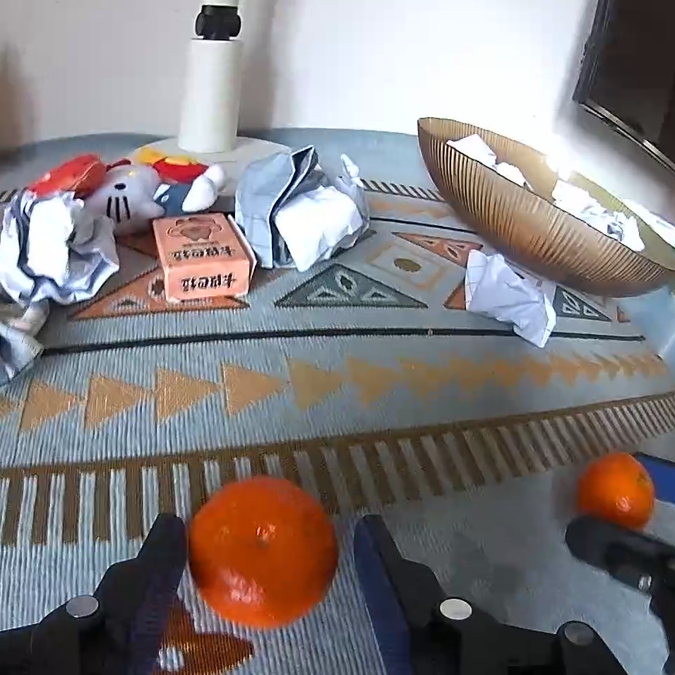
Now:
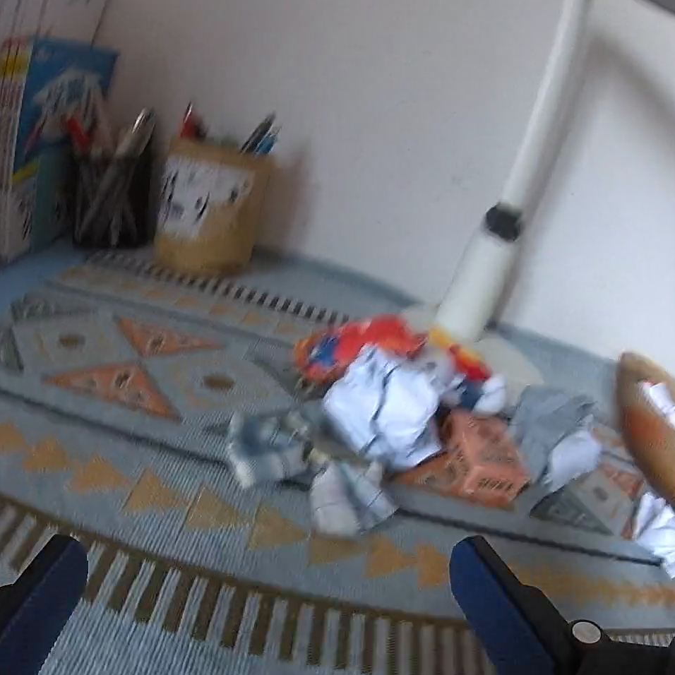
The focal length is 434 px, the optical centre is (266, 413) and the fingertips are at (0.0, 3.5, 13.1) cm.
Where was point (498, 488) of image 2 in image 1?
[213, 286]
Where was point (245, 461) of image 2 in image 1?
out of view
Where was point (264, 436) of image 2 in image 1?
out of view
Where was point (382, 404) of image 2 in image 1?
[24, 244]
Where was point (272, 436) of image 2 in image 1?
out of view
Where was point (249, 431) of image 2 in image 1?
out of view
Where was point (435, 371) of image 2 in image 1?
[125, 190]
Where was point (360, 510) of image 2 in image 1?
[2, 364]
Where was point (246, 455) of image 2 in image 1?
out of view
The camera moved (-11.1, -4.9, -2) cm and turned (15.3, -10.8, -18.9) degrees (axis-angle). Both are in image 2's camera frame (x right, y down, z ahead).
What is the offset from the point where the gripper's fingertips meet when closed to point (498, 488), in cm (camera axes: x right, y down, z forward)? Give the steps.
Match in image 1: (213, 286)
Lens distortion: too large to triangulate
Depth ≈ 22.6 cm
Right of the camera ≈ 13.6 cm
Down from the camera ≈ 4.4 cm
From the fingertips = (right, down, depth) - fingertips = (13.6, 4.4, 22.6) - (0.0, 3.5, 13.1) = (13.6, 0.9, 9.5) cm
Would closing now pinch that exact spot? no
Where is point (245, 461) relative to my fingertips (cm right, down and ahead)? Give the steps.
Match in image 1: out of view, so can't triangulate
Depth ≈ 18.6 cm
Right of the camera = (x - centre x) · depth / focal length = (245 - 266) · 18.6 / 434 = -0.9 cm
Down from the camera = (y - centre y) · depth / focal length = (461 - 413) · 18.6 / 434 = 2.1 cm
From the fingertips = (right, down, depth) - fingertips = (-0.9, 2.1, 18.6) - (0.0, 3.5, 13.1) = (-0.9, -1.4, 5.5) cm
Would closing now pinch that exact spot? no
